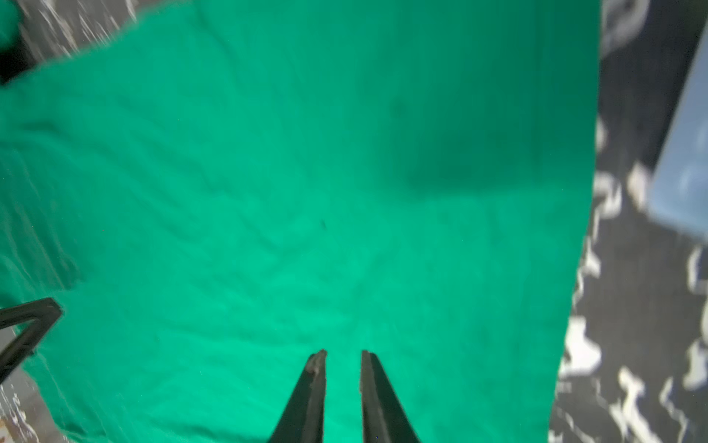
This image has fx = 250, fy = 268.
proximity winner the spot at pixel (195, 288) vs the spot at pixel (229, 100)	spot at pixel (229, 100)
3D dist the spot at pixel (499, 61) to the spot at pixel (173, 330) (mm)	304
distance between the spot at pixel (610, 415) and the spot at pixel (229, 100) (mm)	279
depth to the spot at pixel (590, 97) (mm)	107
